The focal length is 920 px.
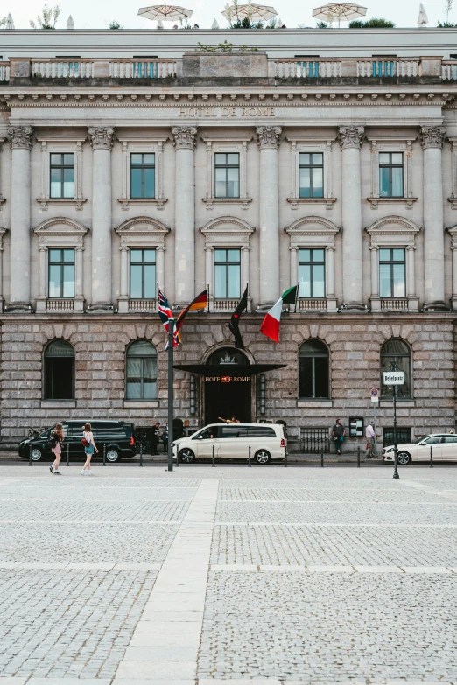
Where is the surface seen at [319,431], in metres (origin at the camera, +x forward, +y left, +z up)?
(46.72, -4.61, -4.54)

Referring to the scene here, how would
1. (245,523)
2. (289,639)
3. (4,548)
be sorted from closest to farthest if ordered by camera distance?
(289,639)
(4,548)
(245,523)

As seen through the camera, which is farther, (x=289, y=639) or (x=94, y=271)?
(x=94, y=271)

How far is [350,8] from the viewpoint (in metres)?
61.4

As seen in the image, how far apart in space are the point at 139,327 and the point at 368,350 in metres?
11.7

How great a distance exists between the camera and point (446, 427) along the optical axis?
46438 mm

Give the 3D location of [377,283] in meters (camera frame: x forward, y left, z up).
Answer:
(47.66, -7.74, 3.04)

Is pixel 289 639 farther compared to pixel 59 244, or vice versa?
pixel 59 244

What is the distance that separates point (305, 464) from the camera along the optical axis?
41.3m

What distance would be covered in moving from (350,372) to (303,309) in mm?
4053

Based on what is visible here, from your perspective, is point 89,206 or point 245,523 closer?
point 245,523

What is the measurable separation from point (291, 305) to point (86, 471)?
18.3 metres

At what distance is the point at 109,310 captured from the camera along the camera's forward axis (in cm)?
4700

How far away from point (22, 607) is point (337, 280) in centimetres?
3910

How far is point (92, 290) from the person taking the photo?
155ft

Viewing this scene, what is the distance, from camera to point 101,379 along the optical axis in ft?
153

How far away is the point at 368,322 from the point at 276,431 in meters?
9.21

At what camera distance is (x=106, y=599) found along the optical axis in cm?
1031

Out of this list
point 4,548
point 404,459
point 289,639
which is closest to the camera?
point 289,639

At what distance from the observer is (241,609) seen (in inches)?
390

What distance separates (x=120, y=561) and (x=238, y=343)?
3222 cm

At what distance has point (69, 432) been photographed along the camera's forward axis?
42.6 metres

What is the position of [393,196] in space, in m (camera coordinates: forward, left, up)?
(48.31, -8.68, 7.69)
